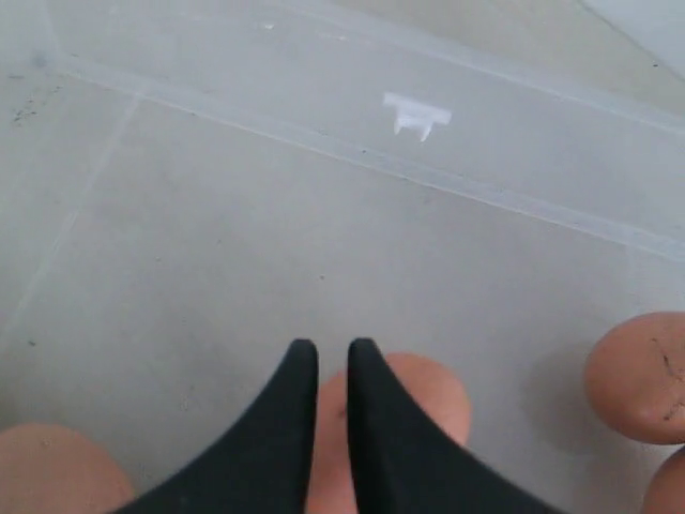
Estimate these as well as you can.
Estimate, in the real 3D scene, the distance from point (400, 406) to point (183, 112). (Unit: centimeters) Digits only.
18.2
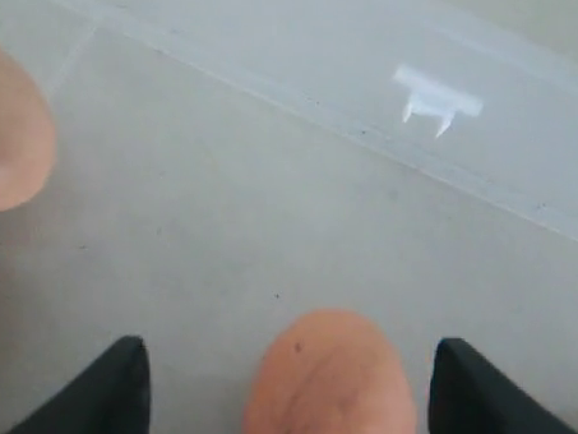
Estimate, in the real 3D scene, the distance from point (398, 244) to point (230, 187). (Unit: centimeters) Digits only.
5.9
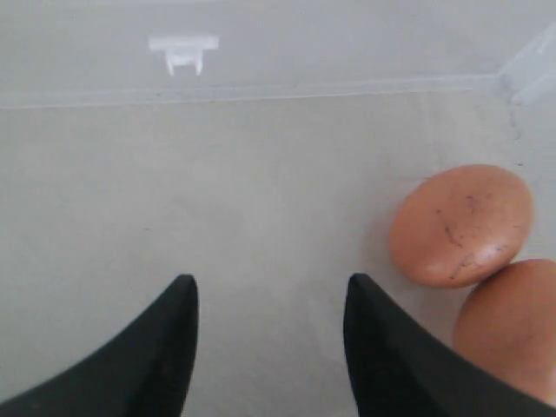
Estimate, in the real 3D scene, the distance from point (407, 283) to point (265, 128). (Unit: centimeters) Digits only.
9.6
